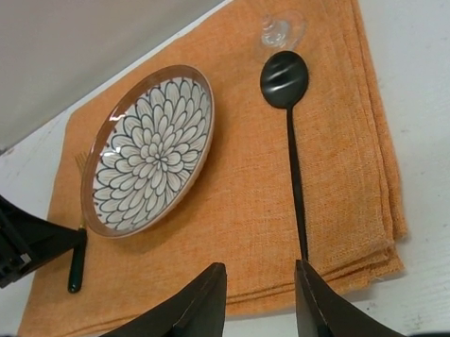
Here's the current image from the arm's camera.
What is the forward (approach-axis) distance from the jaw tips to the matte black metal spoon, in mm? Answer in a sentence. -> That'd be 237 millimetres.
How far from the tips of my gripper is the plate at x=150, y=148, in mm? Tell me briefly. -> 335 millimetres, roughly.
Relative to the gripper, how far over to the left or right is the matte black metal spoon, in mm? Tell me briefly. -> Should be 17 millimetres to the right.
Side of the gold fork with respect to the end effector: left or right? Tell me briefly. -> The gold fork? left.
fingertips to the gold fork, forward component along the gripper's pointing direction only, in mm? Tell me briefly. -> Still 156 millimetres.
